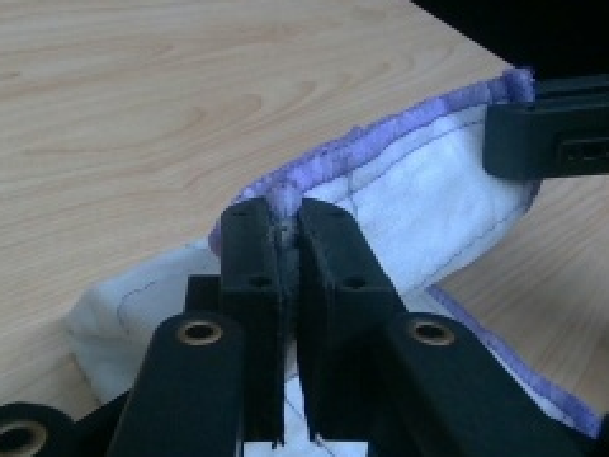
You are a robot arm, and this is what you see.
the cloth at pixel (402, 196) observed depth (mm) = 135
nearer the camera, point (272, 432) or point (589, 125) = point (272, 432)
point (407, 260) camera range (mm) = 135
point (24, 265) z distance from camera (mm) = 187
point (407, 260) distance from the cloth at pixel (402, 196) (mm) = 15
